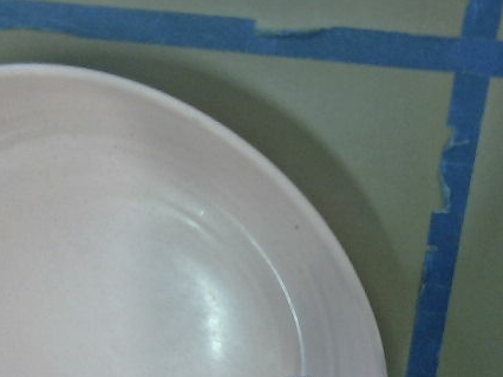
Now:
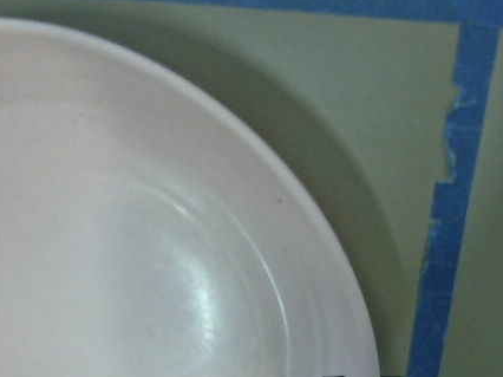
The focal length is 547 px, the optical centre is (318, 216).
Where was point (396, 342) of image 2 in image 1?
[395, 357]
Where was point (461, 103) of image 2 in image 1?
[455, 142]
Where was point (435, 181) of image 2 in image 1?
[431, 211]
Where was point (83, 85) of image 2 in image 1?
[116, 122]
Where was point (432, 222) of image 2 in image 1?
[429, 248]
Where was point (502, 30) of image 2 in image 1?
[492, 79]
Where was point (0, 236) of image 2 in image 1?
[33, 256]
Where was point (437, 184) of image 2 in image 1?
[433, 214]
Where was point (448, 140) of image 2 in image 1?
[443, 174]
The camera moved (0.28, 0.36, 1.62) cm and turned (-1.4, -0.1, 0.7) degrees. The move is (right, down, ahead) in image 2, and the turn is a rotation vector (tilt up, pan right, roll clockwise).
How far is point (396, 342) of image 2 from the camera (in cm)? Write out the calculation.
In image 1: (395, 357)
Lens distortion: small
With the camera's turn undone = (395, 357) rotated by (1.4, 0.1, -0.7) degrees = (397, 342)
Shift in x = 397 - 396 = 1 px, too small to triangulate
Depth ≈ 17.1 cm
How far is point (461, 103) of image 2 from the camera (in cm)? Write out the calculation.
In image 1: (455, 142)
Lens distortion: small
With the camera's turn undone = (455, 142) rotated by (1.4, 0.1, -0.7) degrees = (456, 127)
Shift in y = 127 - 103 = 24 px
Pixels from centre = 127 - 216 = -89 px
Depth = (focal length * move down - pixels from centre * move ahead) / shift = (547 * 0.36 - (-89) * 1.62) / 24 = (196.92 - (-144.18)) / 24 = 341.1 / 24 = 14.2 cm
